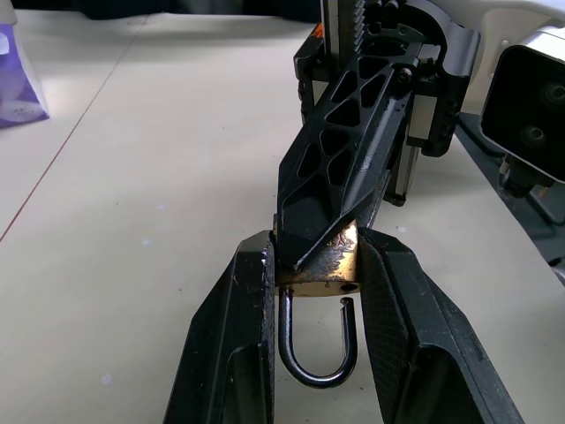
Is the small yellow-brass padlock located at (320, 265) nearer than 6cm to the camera or not? Return a boolean. -> False
At what distance from the camera does point (39, 135) appear? Use a full sentence. -> The distance between the lens and point (39, 135) is 32.8cm.
how far between point (383, 109) and the small yellow-brass padlock located at (320, 265)
Use a full sentence. -> Going straight from point (383, 109) to the small yellow-brass padlock located at (320, 265) covers 5.1cm.
Tell me how far into the scene point (270, 291) sits, measured from the camera. Use a full sentence. -> The photo places point (270, 291) at a depth of 7.4cm.
How far off is point (270, 291) from point (39, 135)? Use a full sentence. -> The estimated distance from point (270, 291) to point (39, 135) is 35.5cm.
Between point (483, 124) and point (132, 244), which is at greater depth? Use a full sentence. -> Comparing point (483, 124) with point (132, 244), the object at greater depth is point (132, 244).
Depth reading at point (282, 191)? Use a full sentence. -> Looking through the camera, point (282, 191) is about 9.4cm away.
What depth does the camera see point (313, 223) at? Use a full sentence. -> From where the picture was taken, point (313, 223) is about 9.0cm away.
